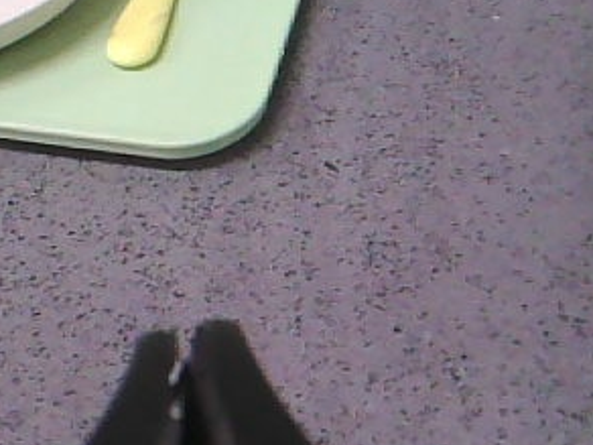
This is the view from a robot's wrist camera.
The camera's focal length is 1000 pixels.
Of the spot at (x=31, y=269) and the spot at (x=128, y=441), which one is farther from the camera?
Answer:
The spot at (x=31, y=269)
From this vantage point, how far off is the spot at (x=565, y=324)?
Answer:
31.9 cm
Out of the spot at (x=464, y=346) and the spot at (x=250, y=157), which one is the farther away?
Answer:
The spot at (x=250, y=157)
